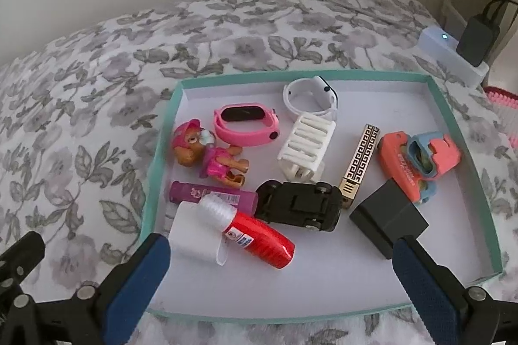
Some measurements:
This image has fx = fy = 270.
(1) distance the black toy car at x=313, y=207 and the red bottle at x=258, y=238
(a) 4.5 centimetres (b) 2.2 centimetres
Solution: (a)
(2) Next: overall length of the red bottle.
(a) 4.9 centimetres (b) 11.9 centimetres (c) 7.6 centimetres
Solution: (c)
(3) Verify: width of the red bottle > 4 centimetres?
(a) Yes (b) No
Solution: (b)
